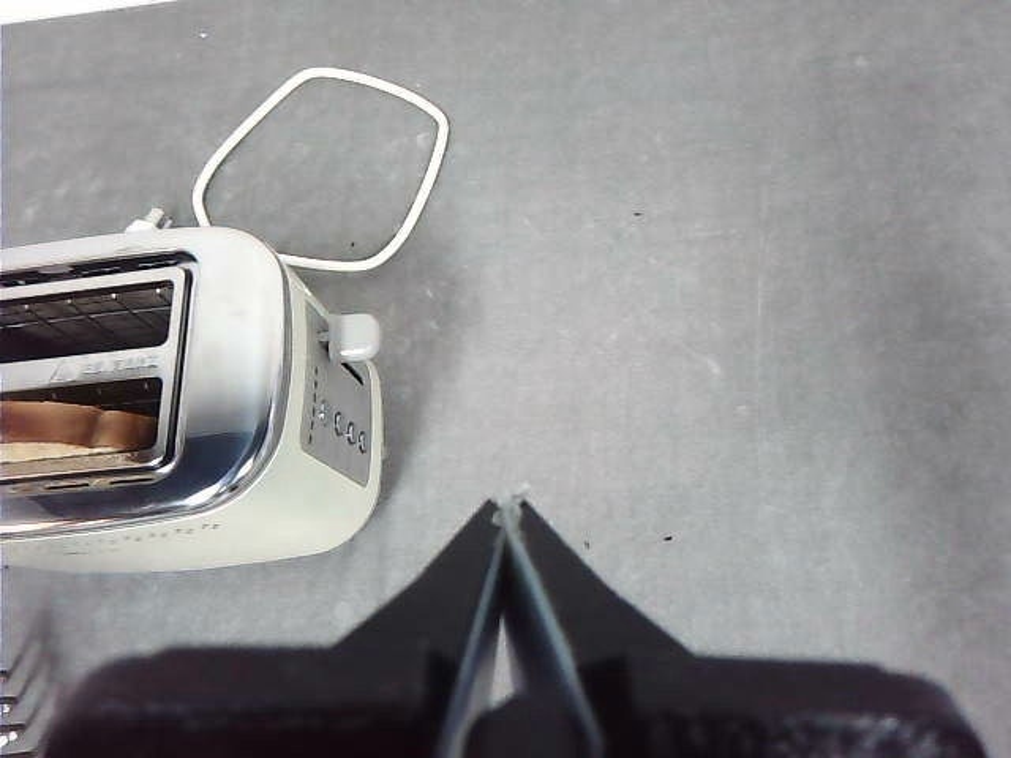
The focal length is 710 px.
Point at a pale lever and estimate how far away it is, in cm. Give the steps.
Location: (353, 337)
Edges: (319, 338), (379, 338)
Size in the image = 379 - 319 = 60 px
Real size ≈ 3.2 cm
Depth = focal length * real size / size in the image = 710 * 3.2 / 60 = 37.9 cm
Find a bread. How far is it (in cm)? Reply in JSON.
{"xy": [73, 427], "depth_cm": 30.8}
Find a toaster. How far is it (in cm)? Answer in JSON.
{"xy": [237, 460], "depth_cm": 32.6}
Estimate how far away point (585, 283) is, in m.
0.53
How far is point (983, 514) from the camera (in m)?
0.45
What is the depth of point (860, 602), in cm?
43.7
